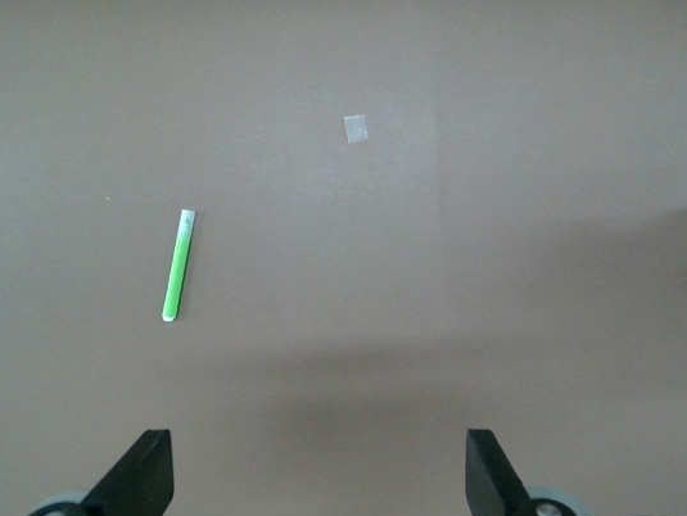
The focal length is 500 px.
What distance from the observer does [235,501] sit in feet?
1.95

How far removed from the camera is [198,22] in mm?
570

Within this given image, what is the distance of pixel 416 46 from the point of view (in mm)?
561

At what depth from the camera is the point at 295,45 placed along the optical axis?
567 mm

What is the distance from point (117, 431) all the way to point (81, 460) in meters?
0.06

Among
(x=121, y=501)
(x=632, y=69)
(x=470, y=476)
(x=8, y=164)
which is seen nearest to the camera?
(x=121, y=501)

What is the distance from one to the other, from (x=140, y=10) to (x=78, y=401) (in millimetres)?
465

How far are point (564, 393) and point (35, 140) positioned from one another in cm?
68.5

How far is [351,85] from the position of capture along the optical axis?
0.57 m

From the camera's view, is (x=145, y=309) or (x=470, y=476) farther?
(x=145, y=309)

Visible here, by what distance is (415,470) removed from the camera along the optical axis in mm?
583

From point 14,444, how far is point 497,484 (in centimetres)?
67.2

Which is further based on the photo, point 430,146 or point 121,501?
point 430,146

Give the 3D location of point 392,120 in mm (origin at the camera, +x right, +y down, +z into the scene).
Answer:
(56, -158, 566)

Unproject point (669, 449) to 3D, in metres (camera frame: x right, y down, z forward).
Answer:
(0.379, 0.223, 0.569)

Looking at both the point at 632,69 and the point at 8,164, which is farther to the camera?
the point at 8,164

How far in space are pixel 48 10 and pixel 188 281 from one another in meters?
0.35

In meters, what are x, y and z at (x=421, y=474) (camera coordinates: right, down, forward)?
(0.092, 0.254, 0.582)

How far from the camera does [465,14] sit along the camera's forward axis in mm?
557

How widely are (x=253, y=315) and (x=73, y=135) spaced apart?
0.978ft

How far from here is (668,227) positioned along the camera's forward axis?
558 millimetres

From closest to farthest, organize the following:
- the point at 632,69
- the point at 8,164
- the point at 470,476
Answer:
the point at 470,476
the point at 632,69
the point at 8,164

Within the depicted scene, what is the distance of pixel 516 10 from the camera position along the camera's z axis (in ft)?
1.82
